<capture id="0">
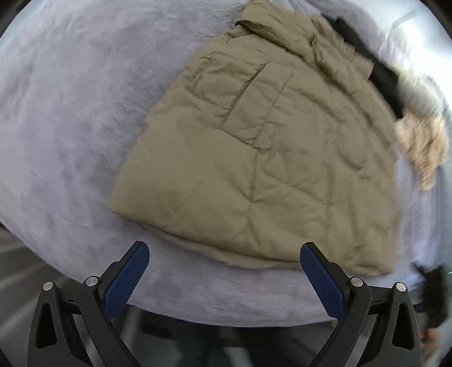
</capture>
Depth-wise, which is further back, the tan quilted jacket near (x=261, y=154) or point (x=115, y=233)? the tan quilted jacket near (x=261, y=154)
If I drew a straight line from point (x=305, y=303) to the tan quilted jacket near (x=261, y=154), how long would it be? approx. 22.3 centimetres
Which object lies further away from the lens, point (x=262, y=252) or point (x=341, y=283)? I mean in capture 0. point (x=262, y=252)
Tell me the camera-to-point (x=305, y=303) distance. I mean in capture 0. approx. 20.7 centimetres
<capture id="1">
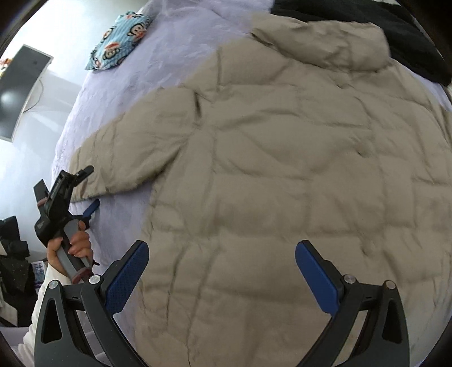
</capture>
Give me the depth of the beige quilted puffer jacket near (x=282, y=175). approx. 16.9 centimetres
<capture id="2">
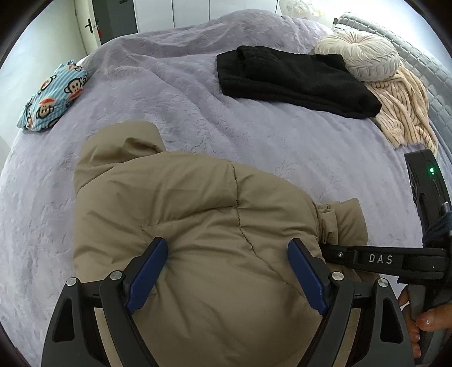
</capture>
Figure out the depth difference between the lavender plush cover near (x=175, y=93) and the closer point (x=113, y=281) approx. 27.2 centimetres
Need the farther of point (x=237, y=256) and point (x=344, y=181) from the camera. point (x=344, y=181)
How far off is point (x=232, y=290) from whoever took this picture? approx. 10.0 centimetres
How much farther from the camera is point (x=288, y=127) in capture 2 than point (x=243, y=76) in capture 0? 10.8 centimetres
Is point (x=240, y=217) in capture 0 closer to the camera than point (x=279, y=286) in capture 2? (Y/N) N
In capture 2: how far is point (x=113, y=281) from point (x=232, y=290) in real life approx. 7.3 centimetres
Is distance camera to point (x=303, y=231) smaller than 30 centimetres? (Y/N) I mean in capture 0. Y
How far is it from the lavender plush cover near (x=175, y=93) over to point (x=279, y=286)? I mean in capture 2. approx. 39.8 centimetres
